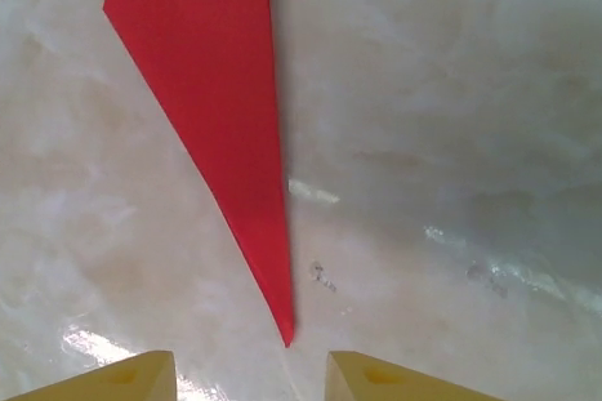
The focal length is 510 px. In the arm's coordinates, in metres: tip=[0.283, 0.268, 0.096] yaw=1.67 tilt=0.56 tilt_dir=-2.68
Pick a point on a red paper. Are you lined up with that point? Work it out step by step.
Red paper: at (187, 0)
Spot straight below the gripper: (304, 299)
Error right in the image ≈ -0.042 m
Error up in the image ≈ 0.111 m
Image right, in the arm's axes = (cos(yaw), sin(yaw)) = (cos(1.67), sin(1.67)) = (-0.099, 0.995)
Image up, in the arm's axes = (-sin(yaw), cos(yaw)) = (-0.995, -0.099)
Move = error right · image right + error up · image up = -0.042 · (-0.099, 0.995) + 0.111 · (-0.995, -0.099) = (-0.106, -0.053) m
Goal = tip + move = (0.283, 0.268) + (-0.106, -0.053) = (0.177, 0.215) m
Length of the move = √((-0.106)² + (-0.053)²) = 0.119 m
Lined up (within 0.02 m)? 0.119 ≥ 0.02, so no
